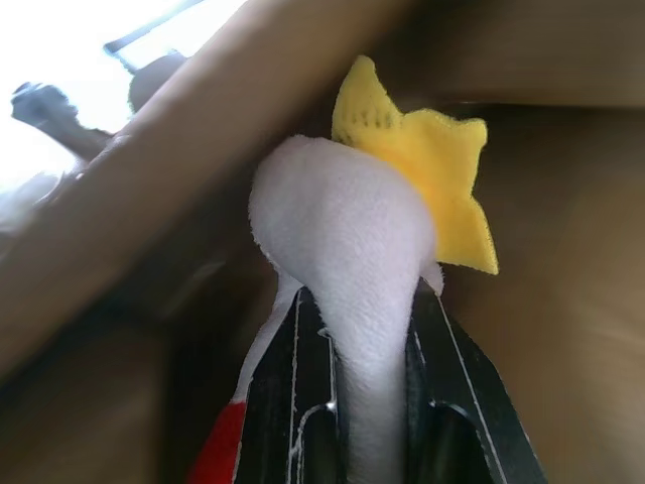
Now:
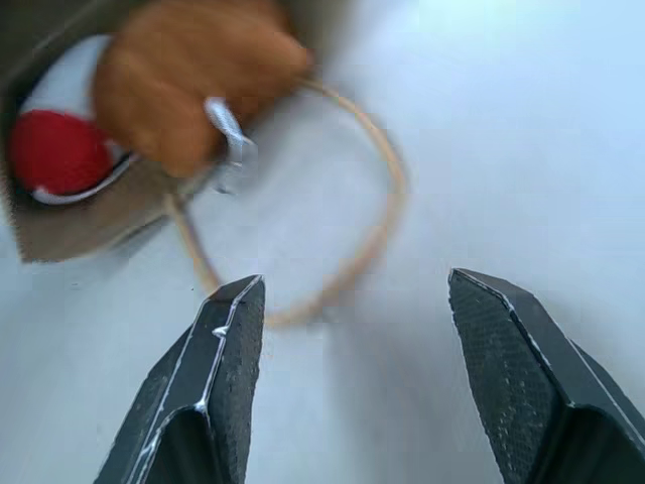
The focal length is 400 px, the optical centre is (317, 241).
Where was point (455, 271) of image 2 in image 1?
on the gripper
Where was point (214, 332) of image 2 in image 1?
on the gripper
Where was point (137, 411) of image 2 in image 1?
on the gripper
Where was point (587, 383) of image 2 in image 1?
on the gripper
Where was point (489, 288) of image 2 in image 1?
on the gripper
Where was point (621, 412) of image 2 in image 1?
on the gripper
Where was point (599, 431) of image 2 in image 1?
on the gripper
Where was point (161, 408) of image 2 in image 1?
on the gripper
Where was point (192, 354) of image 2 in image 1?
on the gripper
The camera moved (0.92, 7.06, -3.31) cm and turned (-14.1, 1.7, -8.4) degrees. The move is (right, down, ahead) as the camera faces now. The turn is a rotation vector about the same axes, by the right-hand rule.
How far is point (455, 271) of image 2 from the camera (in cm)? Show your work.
Same point in image 1: it moves with the camera, so can't triangulate
Estimated depth ~ 10.5 cm
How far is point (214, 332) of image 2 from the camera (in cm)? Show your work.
Same point in image 1: it moves with the camera, so can't triangulate
Estimated depth ~ 7.0 cm
